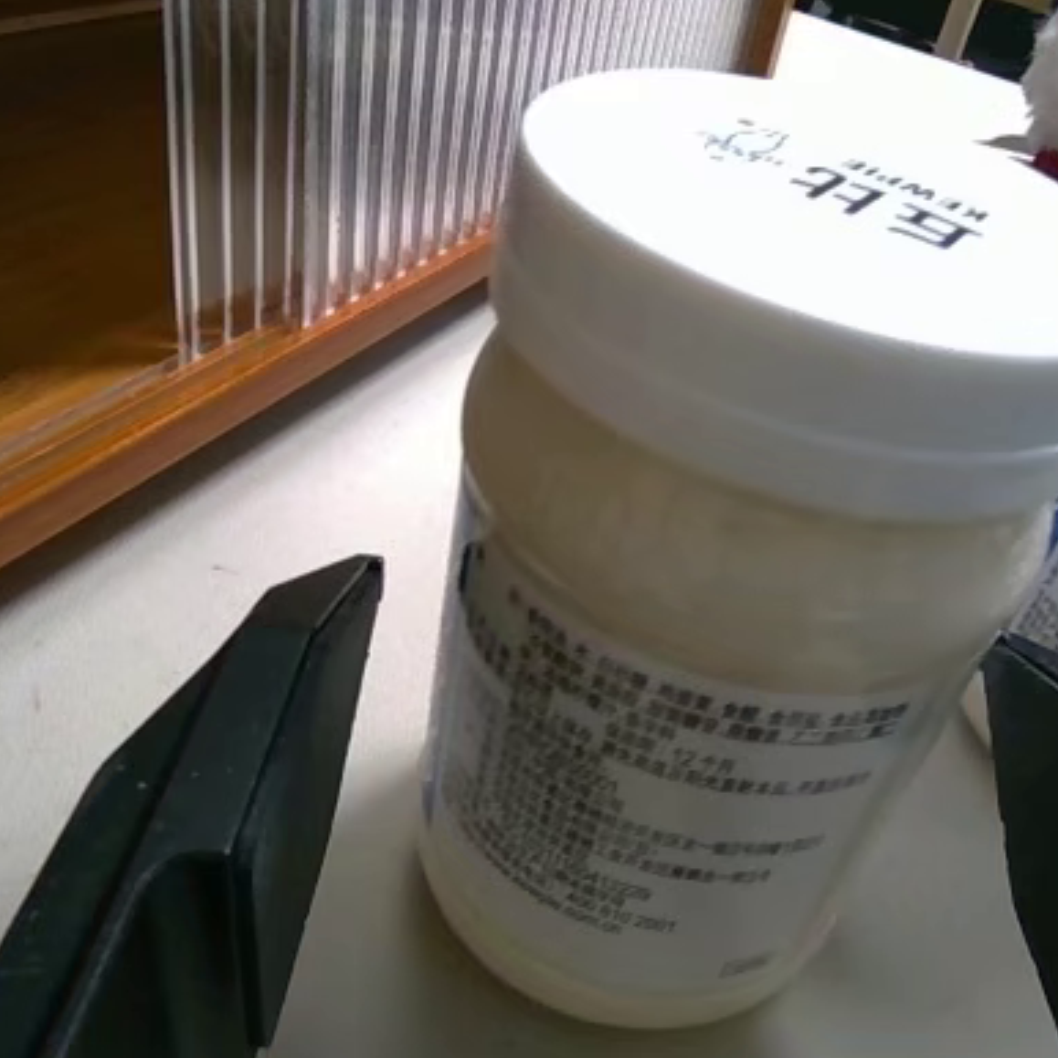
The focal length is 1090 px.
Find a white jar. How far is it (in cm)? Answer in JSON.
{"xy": [801, 368], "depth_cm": 7.0}
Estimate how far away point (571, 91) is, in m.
0.095
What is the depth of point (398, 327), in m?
0.228
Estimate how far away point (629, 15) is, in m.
0.256
